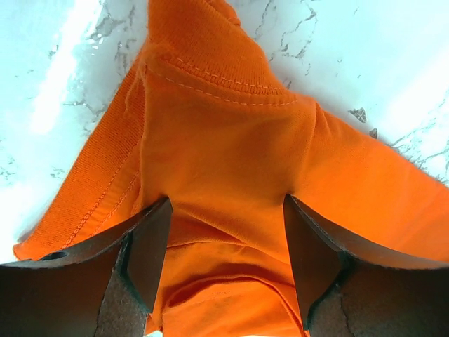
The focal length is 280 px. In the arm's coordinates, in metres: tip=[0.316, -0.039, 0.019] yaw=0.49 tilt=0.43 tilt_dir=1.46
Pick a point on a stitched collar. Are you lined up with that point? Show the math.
Stitched collar: pixel (210, 67)
Spot straight below the gripper: (225, 203)
Error right in the picture ≈ -0.007 m
Error up in the picture ≈ 0.073 m
Picture right, in the arm's axes = (cos(yaw), sin(yaw)) = (cos(0.49), sin(0.49)) = (0.882, 0.471)
Picture up, in the arm's axes = (-sin(yaw), cos(yaw)) = (-0.471, 0.882)
Move = error right * picture right + error up * picture up = -0.007 * (0.882, 0.471) + 0.073 * (-0.471, 0.882) = (-0.041, 0.061) m
Target = tip + move = (0.316, -0.039) + (-0.041, 0.061) = (0.275, 0.022) m
Distance to move = sqrt((-0.041)^2 + 0.061^2) = 0.073 m
Lined up (within 0.02 m)? 0.073 >= 0.02, so no
